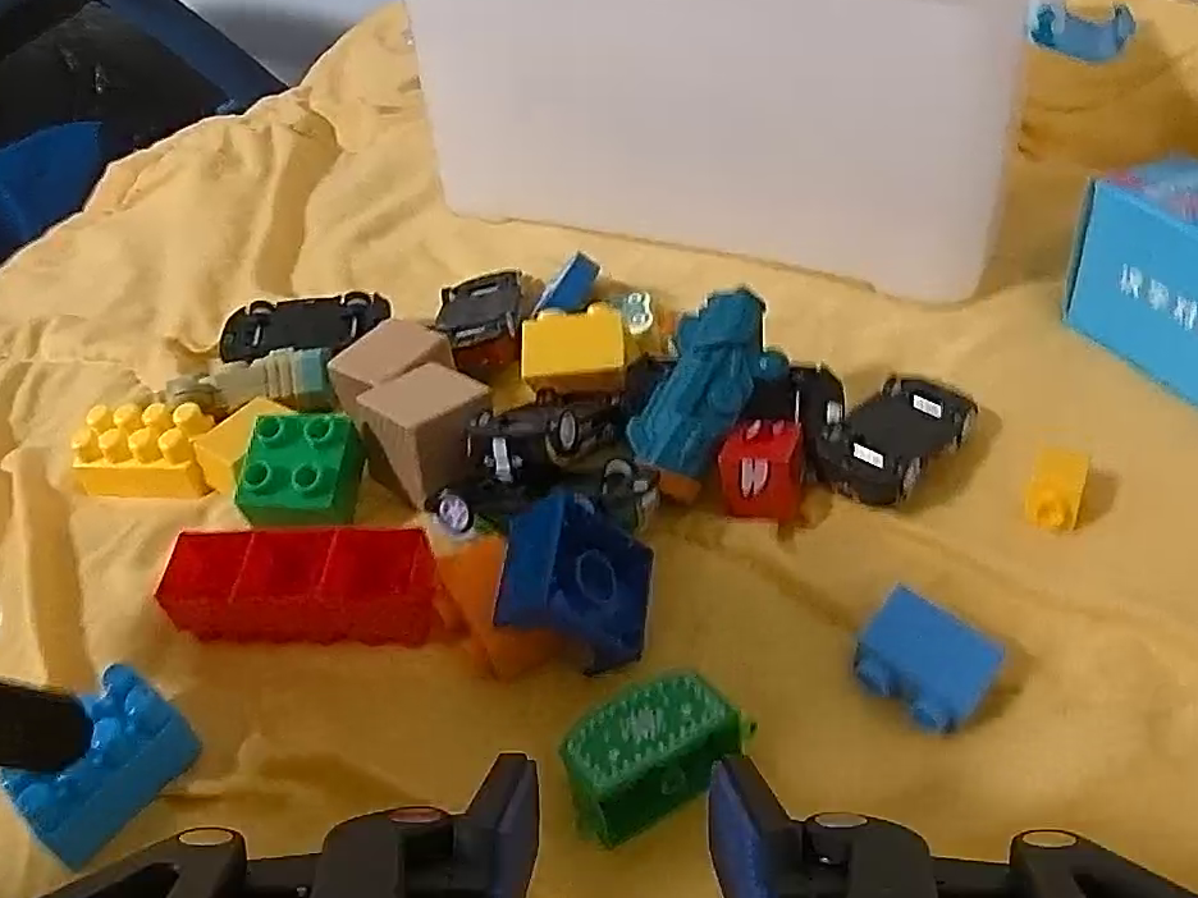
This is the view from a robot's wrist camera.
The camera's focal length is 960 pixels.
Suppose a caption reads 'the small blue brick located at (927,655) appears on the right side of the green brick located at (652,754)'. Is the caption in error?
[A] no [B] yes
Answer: A
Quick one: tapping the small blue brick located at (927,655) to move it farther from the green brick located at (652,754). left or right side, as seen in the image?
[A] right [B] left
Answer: B
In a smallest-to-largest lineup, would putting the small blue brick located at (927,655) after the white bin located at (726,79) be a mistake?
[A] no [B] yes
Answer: B
